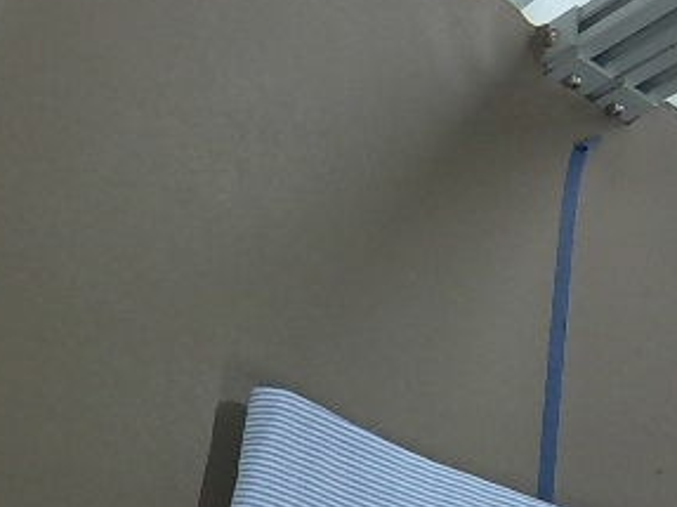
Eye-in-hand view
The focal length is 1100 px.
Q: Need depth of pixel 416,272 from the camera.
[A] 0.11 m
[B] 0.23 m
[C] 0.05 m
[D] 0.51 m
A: D
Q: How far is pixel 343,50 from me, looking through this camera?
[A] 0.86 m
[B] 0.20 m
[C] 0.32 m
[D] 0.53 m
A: D
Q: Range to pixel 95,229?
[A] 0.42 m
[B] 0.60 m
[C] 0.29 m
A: A
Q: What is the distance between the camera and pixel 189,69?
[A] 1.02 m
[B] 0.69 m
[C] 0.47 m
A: C
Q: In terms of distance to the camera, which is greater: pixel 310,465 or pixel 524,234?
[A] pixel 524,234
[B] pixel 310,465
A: A
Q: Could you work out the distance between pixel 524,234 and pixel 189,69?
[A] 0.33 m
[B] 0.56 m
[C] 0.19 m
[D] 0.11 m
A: C
